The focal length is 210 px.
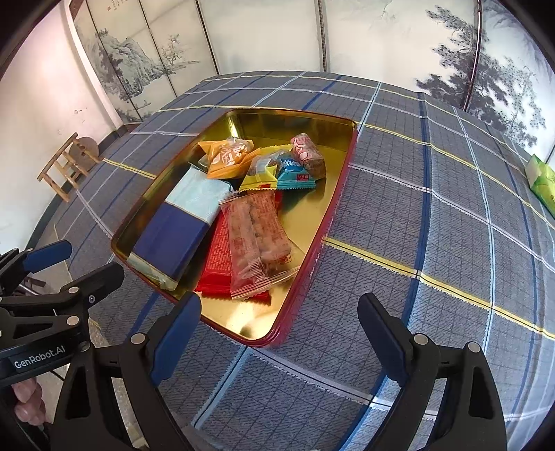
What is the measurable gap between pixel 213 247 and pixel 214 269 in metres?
0.021

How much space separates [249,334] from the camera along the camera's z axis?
0.152 metres

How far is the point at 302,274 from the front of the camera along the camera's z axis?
0.399 feet

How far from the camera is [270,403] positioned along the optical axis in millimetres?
121

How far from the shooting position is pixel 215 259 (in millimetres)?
174

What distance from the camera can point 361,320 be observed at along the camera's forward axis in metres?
0.097

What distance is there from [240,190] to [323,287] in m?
0.115

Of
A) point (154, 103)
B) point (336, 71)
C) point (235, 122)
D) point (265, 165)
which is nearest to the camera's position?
point (265, 165)

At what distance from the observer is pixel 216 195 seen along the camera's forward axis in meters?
0.195

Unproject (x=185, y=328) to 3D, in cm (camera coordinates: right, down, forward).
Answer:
(-4.2, 4.2, 8.4)

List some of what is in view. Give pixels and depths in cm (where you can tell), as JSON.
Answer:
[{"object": "green packet", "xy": [541, 180]}, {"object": "orange pouch", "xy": [229, 156], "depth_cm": 19.1}, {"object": "red packet", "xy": [217, 260], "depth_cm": 17.3}]

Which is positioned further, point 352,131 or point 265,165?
point 352,131

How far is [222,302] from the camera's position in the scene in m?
0.169

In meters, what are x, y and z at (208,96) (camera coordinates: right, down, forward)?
(-0.182, -0.359, 0.447)

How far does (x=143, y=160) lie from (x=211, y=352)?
1.155 feet

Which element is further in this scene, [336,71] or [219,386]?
[336,71]

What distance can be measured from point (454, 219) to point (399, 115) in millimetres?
233

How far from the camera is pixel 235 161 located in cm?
19.4
